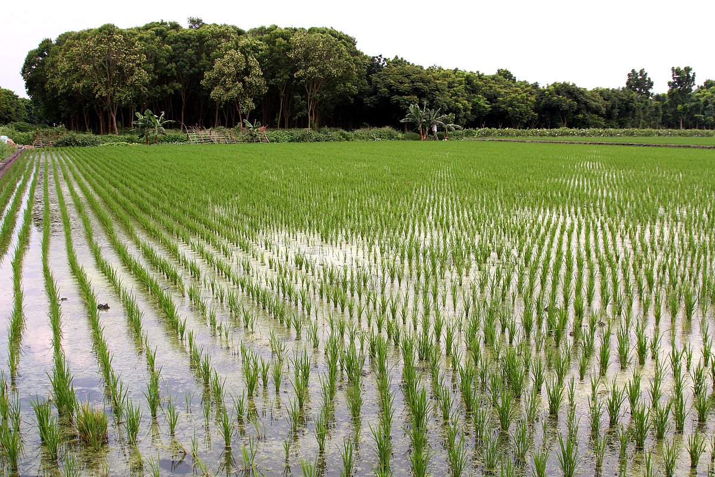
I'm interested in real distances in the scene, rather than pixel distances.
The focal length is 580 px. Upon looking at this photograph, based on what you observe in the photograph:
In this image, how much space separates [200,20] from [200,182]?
4178 cm

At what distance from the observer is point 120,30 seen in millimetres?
37969

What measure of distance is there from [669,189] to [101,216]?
34.0 ft

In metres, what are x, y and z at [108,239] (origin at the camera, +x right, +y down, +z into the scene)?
(-3.30, 0.01, 7.71)

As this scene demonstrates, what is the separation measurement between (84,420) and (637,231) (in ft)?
23.2

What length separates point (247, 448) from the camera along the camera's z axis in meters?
2.68

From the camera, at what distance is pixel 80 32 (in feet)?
135

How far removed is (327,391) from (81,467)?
1.20 meters

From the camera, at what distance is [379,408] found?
9.96ft

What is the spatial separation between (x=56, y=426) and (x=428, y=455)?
5.89ft

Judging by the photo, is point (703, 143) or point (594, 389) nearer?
point (594, 389)

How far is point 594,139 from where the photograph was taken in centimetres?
3738

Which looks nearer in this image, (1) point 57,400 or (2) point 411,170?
(1) point 57,400

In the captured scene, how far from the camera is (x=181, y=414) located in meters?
2.96

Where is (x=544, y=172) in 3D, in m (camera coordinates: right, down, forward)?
(4.84, -1.69, 15.03)

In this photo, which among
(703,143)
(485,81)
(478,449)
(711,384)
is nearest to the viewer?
(478,449)

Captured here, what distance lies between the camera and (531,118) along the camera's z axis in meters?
55.8

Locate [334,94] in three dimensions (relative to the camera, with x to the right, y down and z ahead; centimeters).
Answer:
(-179, -1123, 4531)

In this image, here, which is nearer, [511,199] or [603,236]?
[603,236]

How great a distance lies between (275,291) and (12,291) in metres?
2.44

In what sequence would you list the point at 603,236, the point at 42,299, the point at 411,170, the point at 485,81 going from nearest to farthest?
1. the point at 42,299
2. the point at 603,236
3. the point at 411,170
4. the point at 485,81

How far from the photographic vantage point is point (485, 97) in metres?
54.8

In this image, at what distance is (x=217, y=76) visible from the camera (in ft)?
128
